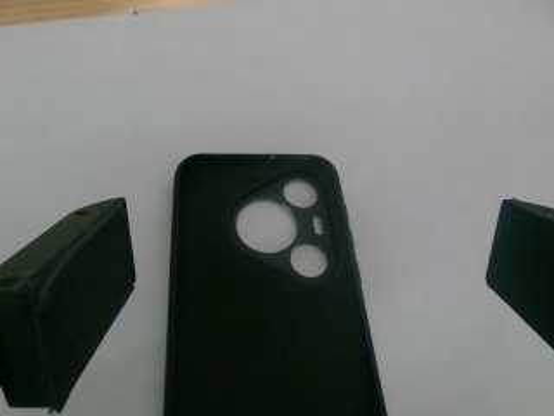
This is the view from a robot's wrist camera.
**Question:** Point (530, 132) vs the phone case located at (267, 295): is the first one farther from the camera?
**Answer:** Yes

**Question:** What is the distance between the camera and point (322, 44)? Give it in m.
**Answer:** 0.262

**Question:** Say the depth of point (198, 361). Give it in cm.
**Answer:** 14.5

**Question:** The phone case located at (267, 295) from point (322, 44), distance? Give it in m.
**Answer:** 0.186

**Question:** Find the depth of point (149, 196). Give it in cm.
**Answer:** 18.1

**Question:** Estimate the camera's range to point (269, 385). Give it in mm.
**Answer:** 143

